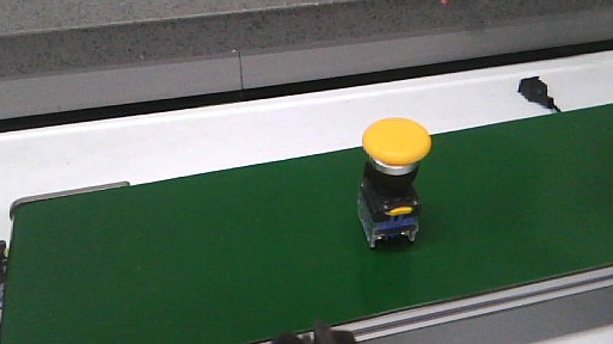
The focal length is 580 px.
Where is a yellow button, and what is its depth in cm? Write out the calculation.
Pixel: (394, 140)
Edges: (362, 141), (430, 141)
Apparent span = 430 − 362 = 68 px
Real span ≈ 3.6 cm
Depth = focal length × real span / apparent span = 580 × 3.6 / 68 = 30.7 cm
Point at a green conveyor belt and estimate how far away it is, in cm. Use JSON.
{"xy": [129, 277], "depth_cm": 35.4}
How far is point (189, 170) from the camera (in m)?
0.523
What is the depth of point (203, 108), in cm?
58.7
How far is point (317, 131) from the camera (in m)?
0.562
